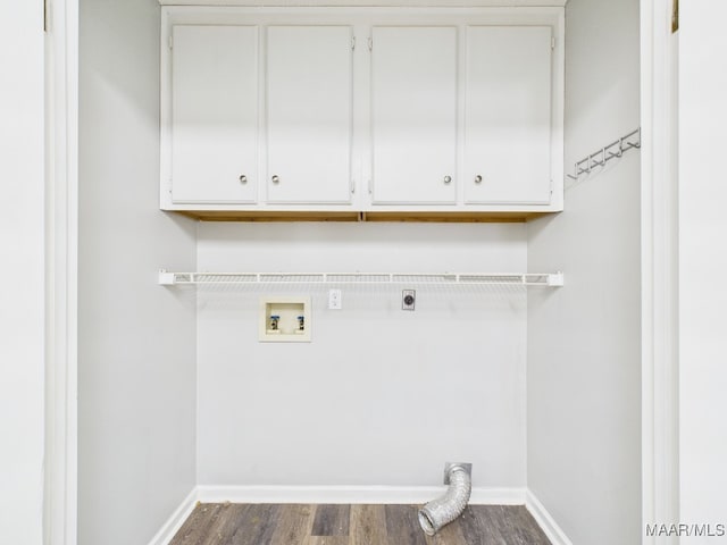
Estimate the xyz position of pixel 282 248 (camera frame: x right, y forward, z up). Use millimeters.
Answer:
(-447, 1897, 134)

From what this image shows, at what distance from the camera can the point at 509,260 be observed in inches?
74.4

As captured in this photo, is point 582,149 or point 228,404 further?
point 228,404

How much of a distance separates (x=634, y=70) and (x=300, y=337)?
179 centimetres

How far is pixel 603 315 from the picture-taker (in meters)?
1.30

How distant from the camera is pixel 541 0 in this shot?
5.00ft

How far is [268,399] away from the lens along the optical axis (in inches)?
74.9

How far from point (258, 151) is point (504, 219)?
1.29 meters

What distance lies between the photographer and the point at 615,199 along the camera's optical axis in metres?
1.25

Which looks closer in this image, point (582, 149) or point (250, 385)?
point (582, 149)

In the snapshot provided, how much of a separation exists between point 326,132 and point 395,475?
181 cm

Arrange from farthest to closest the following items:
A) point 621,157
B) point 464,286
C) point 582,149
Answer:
point 464,286
point 582,149
point 621,157

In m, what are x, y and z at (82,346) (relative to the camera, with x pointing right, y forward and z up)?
(-0.91, 1.12, -0.24)

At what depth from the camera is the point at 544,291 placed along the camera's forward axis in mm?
1727

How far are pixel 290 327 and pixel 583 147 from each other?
1.64 meters

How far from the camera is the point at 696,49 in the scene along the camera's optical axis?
54 cm

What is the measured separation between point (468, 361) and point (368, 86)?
1479 millimetres

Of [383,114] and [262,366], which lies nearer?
[383,114]

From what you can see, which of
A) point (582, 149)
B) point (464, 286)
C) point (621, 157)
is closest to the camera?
point (621, 157)

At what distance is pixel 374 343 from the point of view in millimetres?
1907

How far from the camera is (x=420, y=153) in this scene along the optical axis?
5.17ft

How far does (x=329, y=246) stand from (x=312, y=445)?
1.10 meters

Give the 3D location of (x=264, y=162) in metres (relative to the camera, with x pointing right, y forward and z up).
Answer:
(-0.45, 1.58, 0.50)
